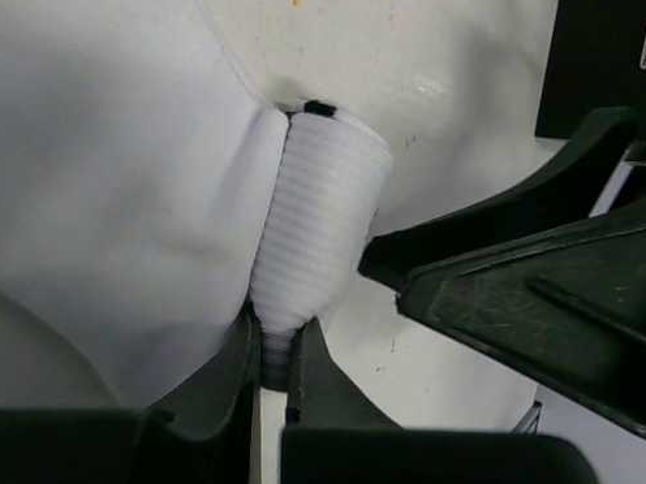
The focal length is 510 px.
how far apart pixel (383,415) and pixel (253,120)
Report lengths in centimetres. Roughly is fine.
9 centimetres
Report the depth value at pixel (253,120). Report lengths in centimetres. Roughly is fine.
14 centimetres
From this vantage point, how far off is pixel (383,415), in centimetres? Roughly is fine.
8 centimetres
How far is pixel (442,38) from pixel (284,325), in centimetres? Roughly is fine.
17 centimetres
